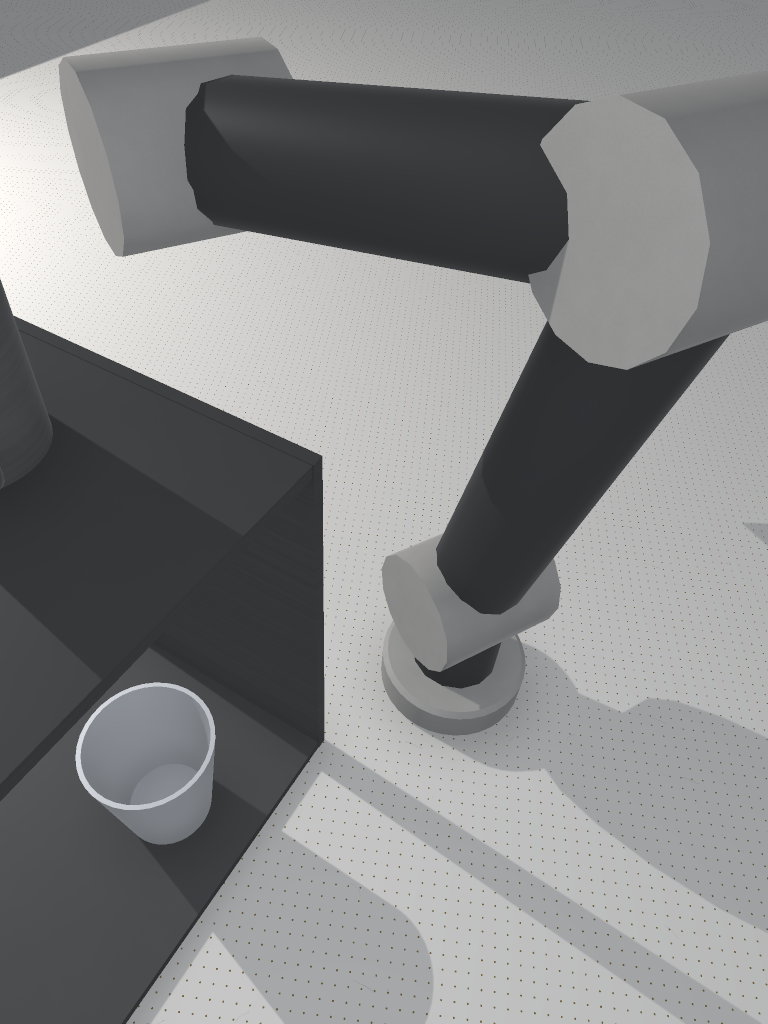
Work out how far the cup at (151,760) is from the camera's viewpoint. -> 554mm.
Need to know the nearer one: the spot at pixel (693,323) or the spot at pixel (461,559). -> The spot at pixel (693,323).
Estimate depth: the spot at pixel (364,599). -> 693mm.
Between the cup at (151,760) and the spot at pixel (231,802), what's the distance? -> 67mm.
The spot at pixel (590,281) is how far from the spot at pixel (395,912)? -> 438mm.
